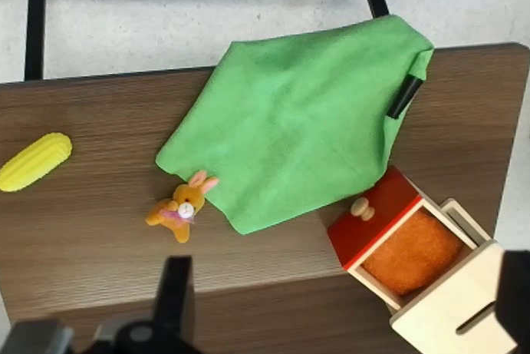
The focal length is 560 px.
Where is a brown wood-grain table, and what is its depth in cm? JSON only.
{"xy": [91, 250], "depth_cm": 67.0}
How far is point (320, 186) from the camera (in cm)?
64.1
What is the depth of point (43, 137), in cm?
59.6
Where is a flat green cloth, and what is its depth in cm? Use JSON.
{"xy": [291, 127], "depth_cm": 60.9}
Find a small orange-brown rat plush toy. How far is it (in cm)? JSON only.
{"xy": [174, 214], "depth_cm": 63.4}
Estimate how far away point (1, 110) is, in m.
0.580
